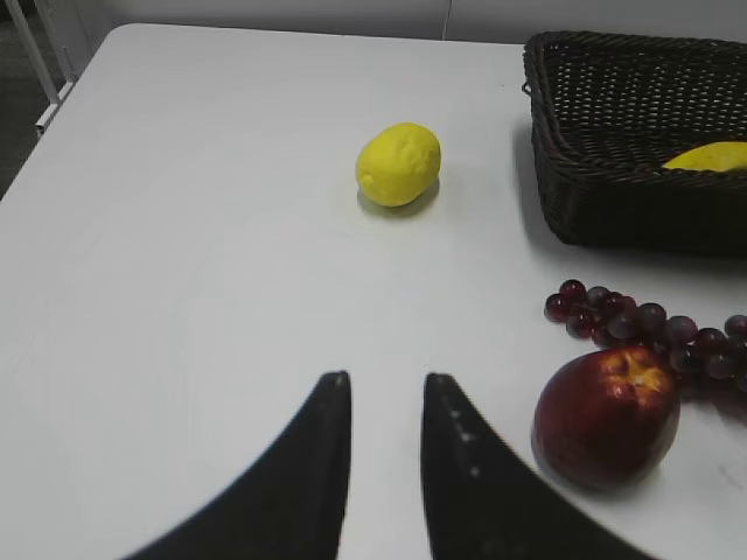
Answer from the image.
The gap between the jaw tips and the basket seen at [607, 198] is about 321 millimetres.
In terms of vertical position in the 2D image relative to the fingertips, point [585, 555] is further down.
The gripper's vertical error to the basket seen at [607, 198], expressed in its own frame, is 25 millimetres down.
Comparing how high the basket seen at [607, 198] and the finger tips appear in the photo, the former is higher.
